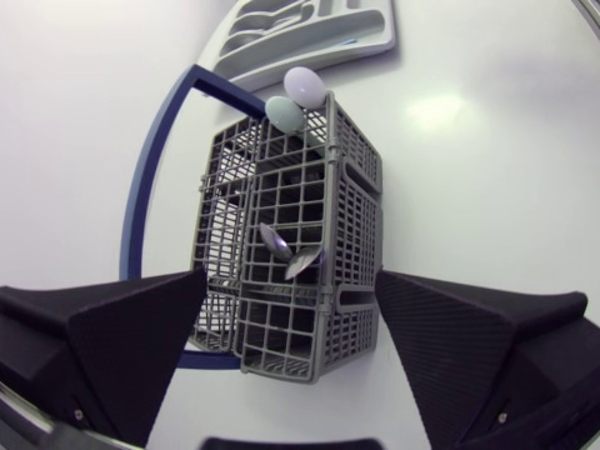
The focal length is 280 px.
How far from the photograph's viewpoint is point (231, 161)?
0.253m

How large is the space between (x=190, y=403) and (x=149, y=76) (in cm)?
73.6

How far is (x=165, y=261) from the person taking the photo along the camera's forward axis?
1.645ft

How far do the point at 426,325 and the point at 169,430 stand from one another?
57.3cm

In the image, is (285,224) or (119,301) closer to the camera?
(119,301)

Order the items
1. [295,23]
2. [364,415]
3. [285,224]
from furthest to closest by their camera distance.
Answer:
[295,23] > [364,415] > [285,224]

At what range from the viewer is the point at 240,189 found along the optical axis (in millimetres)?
239

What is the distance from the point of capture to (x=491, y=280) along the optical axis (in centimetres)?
20.8

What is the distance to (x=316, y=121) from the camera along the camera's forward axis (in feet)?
0.721

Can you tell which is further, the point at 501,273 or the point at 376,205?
the point at 376,205

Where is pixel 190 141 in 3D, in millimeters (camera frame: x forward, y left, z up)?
(557, 235, 176)

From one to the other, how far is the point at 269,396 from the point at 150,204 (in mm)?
502

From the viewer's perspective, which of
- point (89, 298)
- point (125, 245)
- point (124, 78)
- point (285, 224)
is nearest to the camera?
point (89, 298)

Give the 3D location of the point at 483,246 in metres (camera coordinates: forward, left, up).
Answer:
(0.219, -0.166, -0.023)

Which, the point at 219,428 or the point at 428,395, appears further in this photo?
the point at 219,428

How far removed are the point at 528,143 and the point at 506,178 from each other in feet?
0.153

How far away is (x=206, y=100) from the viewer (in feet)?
1.859

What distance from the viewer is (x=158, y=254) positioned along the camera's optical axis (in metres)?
0.527

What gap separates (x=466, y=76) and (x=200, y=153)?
1.553 feet

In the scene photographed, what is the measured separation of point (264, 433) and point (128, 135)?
0.647 metres

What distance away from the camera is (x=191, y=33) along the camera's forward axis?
675 millimetres

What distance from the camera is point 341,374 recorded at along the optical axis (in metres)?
0.266

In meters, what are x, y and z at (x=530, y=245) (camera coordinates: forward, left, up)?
(0.191, -0.206, -0.023)
